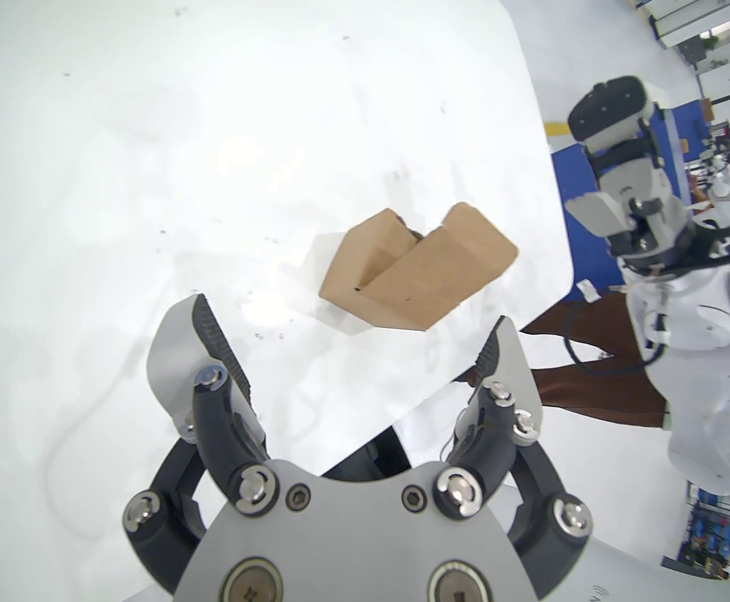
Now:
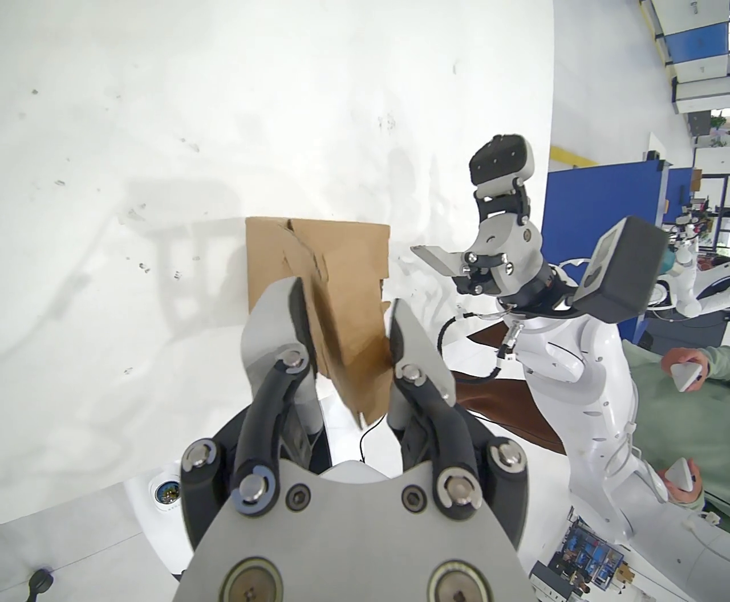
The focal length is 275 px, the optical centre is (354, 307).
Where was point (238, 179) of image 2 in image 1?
[308, 253]
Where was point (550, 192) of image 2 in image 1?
[561, 172]
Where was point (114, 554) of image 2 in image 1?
out of view
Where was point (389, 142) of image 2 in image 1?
[407, 188]
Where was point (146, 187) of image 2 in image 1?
[251, 278]
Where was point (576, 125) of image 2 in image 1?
[566, 98]
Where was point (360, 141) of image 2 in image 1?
[386, 195]
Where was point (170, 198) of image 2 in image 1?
[267, 281]
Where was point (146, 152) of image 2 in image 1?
[245, 254]
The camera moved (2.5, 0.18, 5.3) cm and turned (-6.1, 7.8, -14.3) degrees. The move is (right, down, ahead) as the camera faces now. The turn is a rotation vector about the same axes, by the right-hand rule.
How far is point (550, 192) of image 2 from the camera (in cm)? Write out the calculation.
In image 1: (561, 172)
Lens distortion: too large to triangulate
Depth ~ 92.2 cm
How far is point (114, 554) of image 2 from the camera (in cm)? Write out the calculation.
In image 1: out of view, so can't triangulate
Depth ~ 76.5 cm
